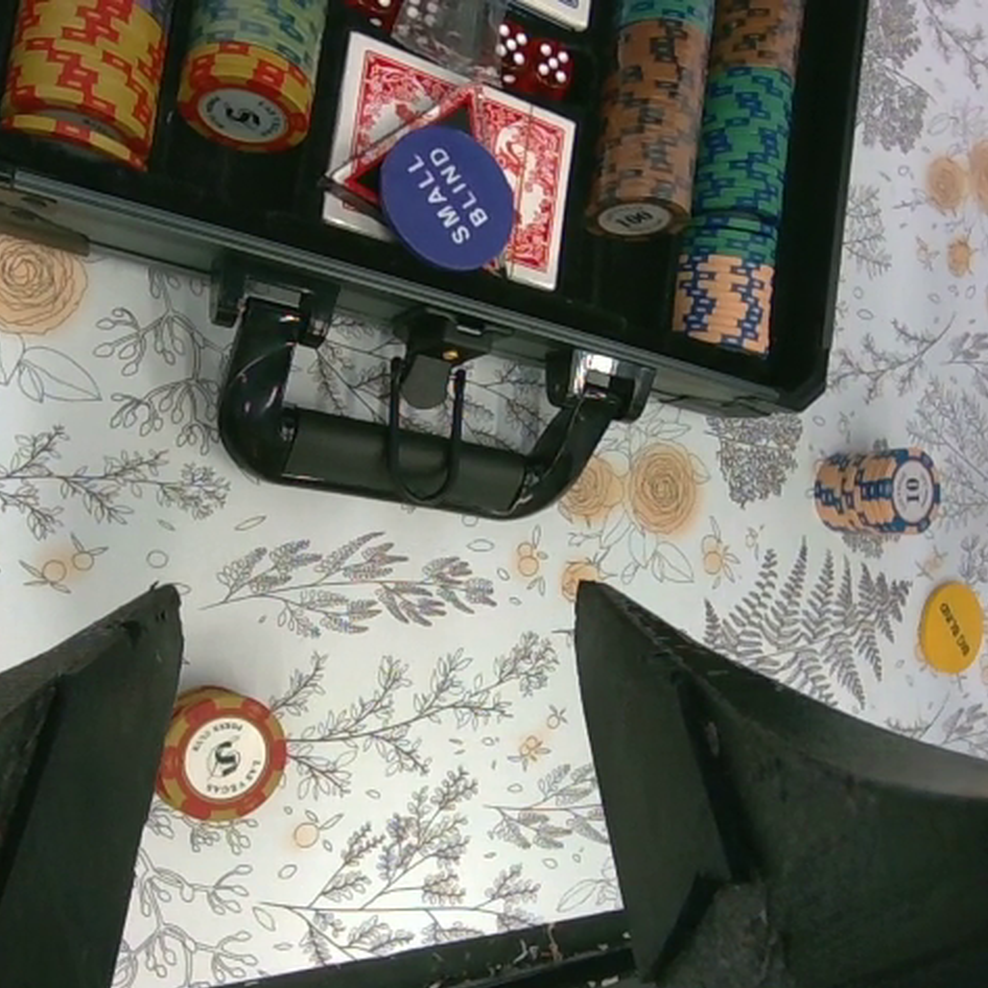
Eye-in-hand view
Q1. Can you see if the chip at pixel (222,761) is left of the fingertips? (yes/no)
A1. Yes

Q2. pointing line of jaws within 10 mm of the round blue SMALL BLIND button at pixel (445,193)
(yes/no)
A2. No

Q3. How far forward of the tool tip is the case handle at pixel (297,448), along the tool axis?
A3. 4.1 in or so.

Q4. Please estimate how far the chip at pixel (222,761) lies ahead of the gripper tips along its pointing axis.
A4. It's 0.9 in.

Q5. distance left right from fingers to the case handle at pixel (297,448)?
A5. Approximately 1.0 in to the left.

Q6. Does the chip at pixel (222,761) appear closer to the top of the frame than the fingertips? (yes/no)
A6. No.

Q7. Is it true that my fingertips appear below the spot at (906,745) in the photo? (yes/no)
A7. No.

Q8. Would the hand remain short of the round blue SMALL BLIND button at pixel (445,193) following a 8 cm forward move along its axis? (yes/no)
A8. Yes

